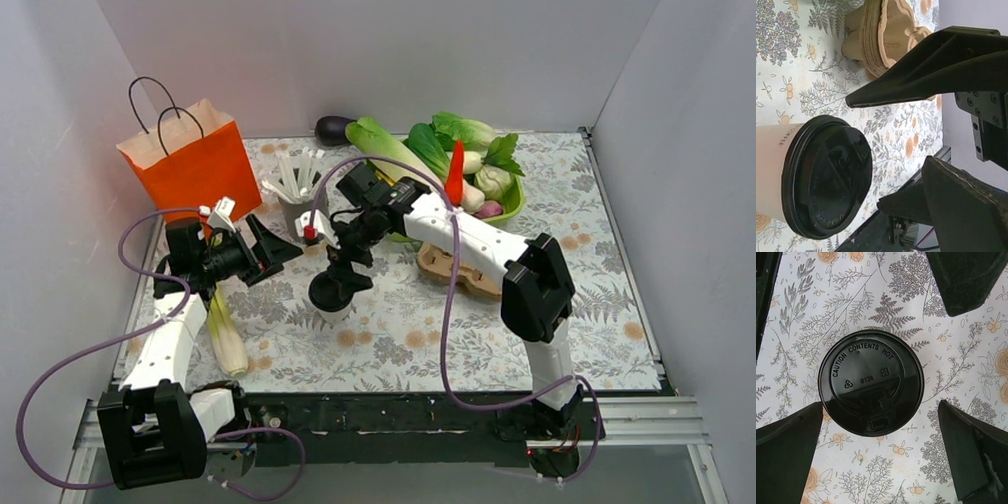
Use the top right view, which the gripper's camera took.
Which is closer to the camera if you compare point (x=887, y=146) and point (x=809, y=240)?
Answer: The nearer one is point (x=809, y=240).
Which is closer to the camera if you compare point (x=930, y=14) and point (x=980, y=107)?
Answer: The nearer one is point (x=980, y=107).
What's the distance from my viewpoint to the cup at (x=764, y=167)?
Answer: About 21.5 cm from the camera.
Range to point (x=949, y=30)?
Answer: About 21.8 cm from the camera.
